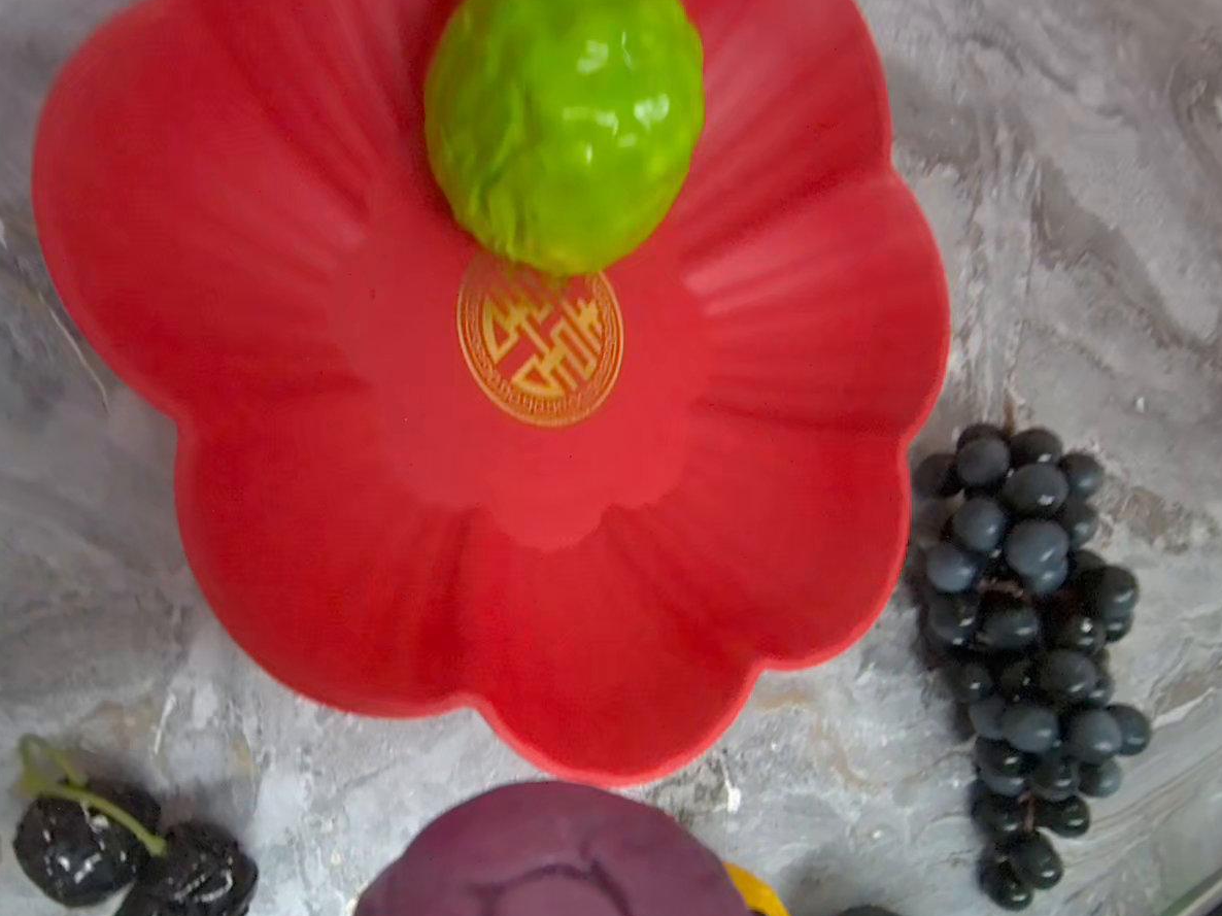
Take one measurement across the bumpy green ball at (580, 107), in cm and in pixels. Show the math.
Actual size ≈ 7.3 cm
Edges: (434, 56), (693, 147)
Size in the image = √((693 - 434)² + (147 - 56)²) = 275 px
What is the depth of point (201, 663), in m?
0.192
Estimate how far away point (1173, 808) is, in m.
0.365
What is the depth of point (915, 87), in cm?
30.6
